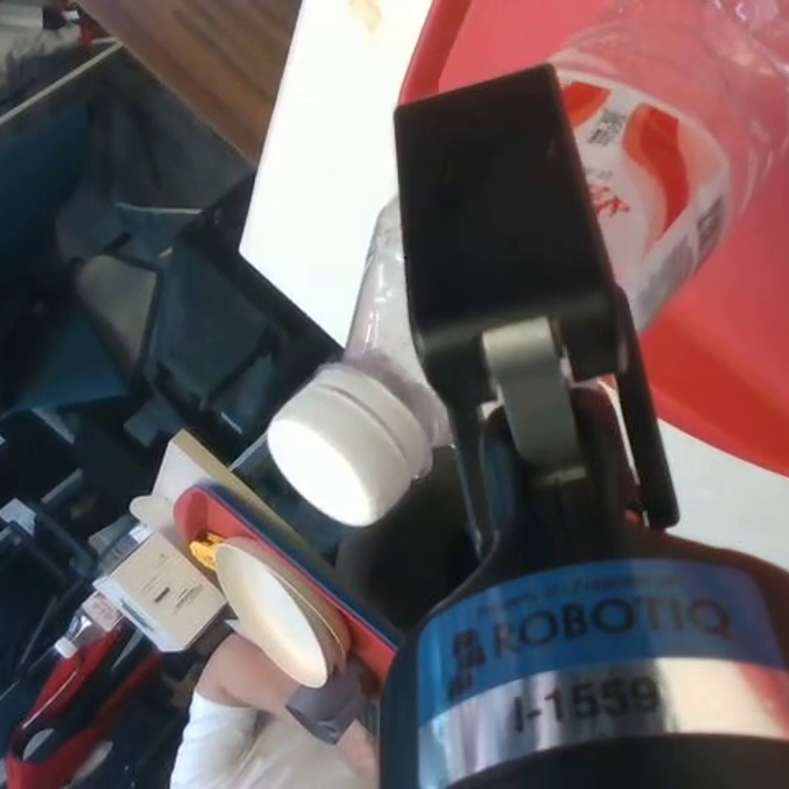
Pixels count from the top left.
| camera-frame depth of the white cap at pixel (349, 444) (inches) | 8 |
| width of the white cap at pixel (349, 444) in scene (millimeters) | 31 |
